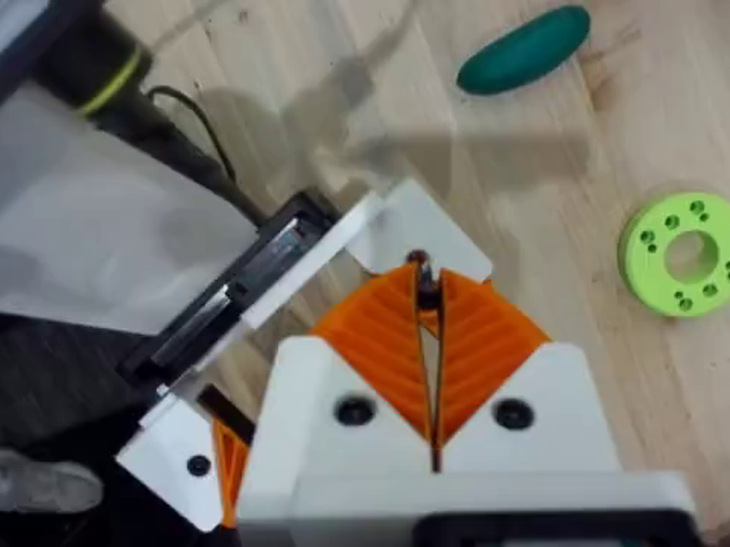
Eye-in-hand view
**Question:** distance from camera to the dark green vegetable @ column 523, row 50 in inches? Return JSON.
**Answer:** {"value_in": 13.4}

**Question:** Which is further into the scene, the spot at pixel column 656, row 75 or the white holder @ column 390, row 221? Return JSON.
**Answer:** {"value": "spot at pixel column 656, row 75"}

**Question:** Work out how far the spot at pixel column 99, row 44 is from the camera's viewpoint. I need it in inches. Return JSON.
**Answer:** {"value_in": 4.5}

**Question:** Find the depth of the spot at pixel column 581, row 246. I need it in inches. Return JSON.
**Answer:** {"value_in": 15.3}

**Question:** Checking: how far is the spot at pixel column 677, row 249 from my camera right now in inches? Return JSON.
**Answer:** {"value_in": 15.0}

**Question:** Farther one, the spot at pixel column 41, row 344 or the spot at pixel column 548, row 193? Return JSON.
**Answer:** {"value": "spot at pixel column 41, row 344"}

